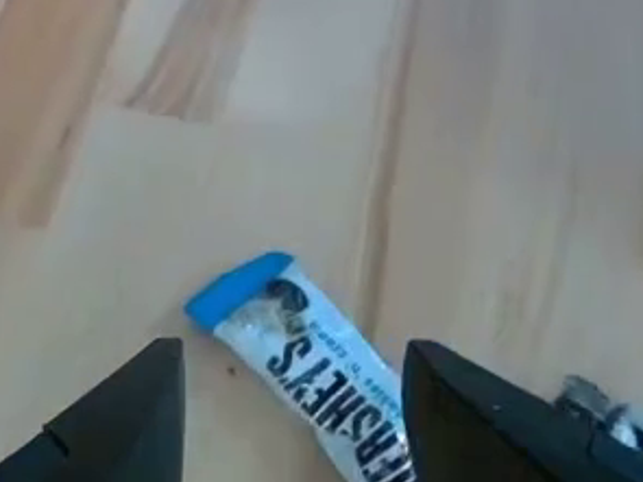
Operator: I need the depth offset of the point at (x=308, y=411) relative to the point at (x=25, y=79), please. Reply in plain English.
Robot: Looks like -0.045 m.
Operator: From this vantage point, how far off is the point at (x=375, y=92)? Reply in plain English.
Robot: About 0.241 m from the camera.
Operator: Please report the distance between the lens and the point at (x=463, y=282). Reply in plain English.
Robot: The depth is 0.218 m.
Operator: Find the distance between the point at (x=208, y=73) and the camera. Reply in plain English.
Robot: 0.238 m.
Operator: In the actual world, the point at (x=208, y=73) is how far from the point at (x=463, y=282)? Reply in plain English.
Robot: Best guess: 0.108 m.
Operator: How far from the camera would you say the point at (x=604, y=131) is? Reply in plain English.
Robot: Maybe 0.244 m.
